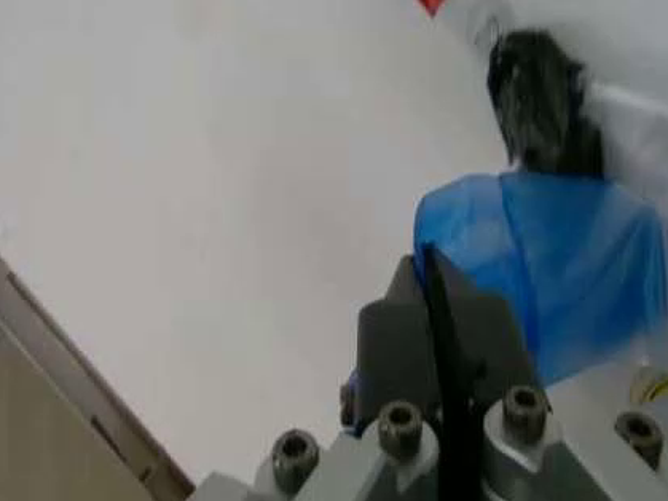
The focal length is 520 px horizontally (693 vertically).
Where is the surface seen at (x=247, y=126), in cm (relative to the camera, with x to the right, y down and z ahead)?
(-8.8, -9.6, 55.0)

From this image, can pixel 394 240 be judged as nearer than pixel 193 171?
Yes

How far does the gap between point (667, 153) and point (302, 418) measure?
0.495 metres

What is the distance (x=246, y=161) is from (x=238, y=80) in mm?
67

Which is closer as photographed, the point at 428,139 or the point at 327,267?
the point at 428,139

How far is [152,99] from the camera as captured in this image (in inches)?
23.46

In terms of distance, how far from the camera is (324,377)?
0.640 m

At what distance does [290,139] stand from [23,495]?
180.1 centimetres

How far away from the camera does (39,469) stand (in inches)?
74.14

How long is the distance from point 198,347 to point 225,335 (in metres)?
0.061

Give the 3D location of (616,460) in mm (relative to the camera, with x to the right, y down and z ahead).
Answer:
(41, 23, 71)

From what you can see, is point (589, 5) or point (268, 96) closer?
point (589, 5)

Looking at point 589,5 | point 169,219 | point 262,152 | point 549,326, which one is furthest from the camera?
point 169,219

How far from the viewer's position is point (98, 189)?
2.291ft

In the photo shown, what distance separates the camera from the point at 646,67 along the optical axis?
1.170ft

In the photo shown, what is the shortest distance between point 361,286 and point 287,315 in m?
0.113

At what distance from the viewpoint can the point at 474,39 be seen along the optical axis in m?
0.410

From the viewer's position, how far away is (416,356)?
103 mm

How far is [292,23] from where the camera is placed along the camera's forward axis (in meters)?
0.483

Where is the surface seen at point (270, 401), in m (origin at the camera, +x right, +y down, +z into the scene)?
(-0.085, 0.154, 0.707)

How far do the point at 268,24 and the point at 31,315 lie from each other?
133.85 inches

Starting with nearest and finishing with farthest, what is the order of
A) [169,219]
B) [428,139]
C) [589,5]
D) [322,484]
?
[322,484]
[589,5]
[428,139]
[169,219]

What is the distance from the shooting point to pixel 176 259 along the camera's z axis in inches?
26.84
